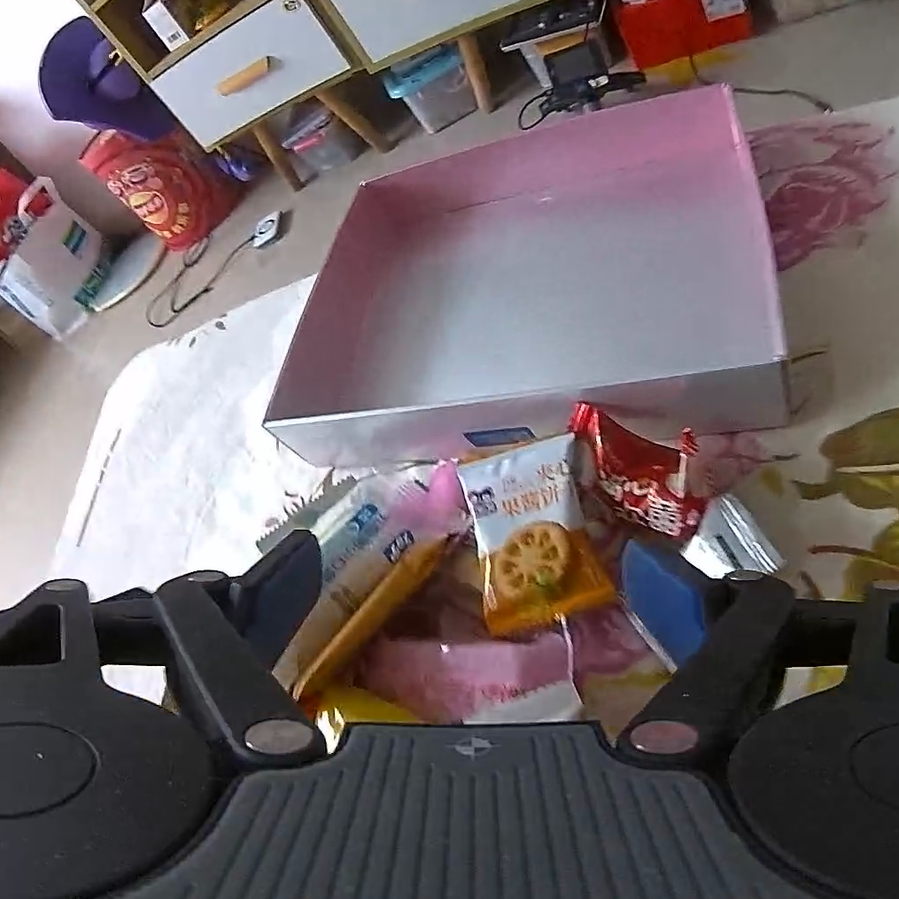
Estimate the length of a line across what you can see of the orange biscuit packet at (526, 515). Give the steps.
Physical span ≈ 6.8 cm
Edge pixels: (509, 450), (554, 620)
Span in pixels = √((554 − 509)² + (620 − 450)²) = 176 px
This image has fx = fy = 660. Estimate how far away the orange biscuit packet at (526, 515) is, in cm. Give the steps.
Depth = focal length × physical span / span in pixels = 660 × 6.8 / 176 = 25.5 cm
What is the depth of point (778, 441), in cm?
24.9
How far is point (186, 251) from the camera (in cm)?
143.2
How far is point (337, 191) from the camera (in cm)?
123.5
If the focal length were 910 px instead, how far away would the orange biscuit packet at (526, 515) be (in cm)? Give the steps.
Depth = focal length × physical span / span in pixels = 910 × 6.8 / 176 = 35.2 cm
